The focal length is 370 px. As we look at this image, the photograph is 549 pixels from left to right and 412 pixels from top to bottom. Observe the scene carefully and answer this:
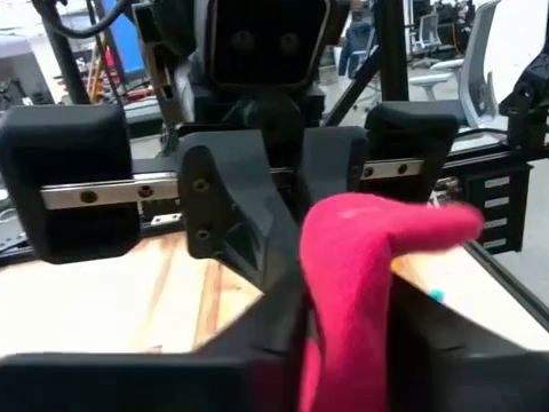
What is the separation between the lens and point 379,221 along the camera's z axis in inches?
2.72

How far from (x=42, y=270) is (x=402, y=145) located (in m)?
0.642

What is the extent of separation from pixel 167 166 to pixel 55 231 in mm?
49

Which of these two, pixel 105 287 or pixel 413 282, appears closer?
pixel 413 282

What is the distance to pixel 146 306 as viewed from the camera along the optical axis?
0.475 meters

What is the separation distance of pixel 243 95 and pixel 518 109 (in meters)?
0.639

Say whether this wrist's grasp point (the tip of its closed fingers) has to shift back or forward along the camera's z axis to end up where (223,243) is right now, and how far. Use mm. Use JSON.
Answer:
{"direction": "forward", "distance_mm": 45}

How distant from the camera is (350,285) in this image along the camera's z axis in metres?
0.070

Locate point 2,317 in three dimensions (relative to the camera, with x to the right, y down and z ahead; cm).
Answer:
(-36.3, 15.0, 52.0)

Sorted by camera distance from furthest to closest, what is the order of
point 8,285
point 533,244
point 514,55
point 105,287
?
point 514,55 > point 533,244 > point 8,285 > point 105,287

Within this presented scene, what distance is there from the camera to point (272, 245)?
0.379 feet

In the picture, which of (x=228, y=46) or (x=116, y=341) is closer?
(x=228, y=46)

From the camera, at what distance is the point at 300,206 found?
141 mm

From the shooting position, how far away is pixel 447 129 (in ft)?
0.538

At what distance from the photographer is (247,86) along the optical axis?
0.163 meters

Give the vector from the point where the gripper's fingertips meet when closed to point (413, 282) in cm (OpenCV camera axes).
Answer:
(13.7, 6.5, 29.5)

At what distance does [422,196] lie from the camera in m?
0.189

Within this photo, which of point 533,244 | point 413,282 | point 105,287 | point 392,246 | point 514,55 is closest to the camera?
point 392,246

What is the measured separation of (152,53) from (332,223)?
21.2 centimetres

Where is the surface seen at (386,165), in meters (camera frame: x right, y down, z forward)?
(0.053, -0.019, 0.171)

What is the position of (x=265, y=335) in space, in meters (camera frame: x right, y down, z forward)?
(-0.001, 0.022, 0.063)

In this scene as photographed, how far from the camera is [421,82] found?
2013 mm

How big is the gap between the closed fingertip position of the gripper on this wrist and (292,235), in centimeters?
2.0

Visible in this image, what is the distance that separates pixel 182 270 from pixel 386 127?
43.1 centimetres

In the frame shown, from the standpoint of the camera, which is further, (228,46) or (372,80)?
(372,80)

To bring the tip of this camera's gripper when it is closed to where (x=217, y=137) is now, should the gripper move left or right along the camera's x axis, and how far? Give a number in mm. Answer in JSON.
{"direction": "left", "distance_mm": 39}

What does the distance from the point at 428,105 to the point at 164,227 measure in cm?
56.4
